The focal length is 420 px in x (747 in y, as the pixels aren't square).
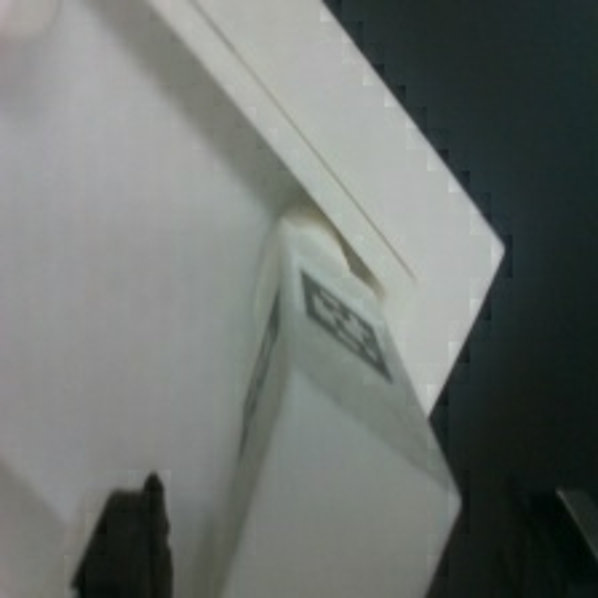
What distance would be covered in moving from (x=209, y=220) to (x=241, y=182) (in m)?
0.014

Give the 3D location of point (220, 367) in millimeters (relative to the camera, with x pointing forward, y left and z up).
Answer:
(163, 32, -16)

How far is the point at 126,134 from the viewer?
148mm

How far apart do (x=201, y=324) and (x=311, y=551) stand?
0.103 meters

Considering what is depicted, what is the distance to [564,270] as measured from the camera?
0.537 feet

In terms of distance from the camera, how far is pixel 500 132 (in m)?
0.154

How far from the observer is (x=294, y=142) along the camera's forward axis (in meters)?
0.125

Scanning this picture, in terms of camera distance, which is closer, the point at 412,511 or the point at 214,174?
the point at 412,511

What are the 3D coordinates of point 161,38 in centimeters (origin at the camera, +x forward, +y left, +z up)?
(14.3, 4.8, 4.9)

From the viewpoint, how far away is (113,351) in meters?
0.161

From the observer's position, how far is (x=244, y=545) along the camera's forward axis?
0.215ft

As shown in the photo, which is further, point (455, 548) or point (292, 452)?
point (455, 548)

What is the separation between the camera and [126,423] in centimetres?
16.6

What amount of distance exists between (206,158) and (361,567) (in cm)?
10.7

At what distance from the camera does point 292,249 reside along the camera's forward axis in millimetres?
112

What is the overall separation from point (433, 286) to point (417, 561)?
7.4 centimetres

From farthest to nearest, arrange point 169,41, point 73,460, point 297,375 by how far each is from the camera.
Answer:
point 73,460, point 169,41, point 297,375

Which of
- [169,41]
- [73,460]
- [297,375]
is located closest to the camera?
[297,375]

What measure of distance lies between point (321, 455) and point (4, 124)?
0.142 m

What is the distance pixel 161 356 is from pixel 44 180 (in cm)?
5.3

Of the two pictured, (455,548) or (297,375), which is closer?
(297,375)

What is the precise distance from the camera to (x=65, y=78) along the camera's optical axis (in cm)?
14.4

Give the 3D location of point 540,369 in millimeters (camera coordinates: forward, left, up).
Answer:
(170, -95, -17)
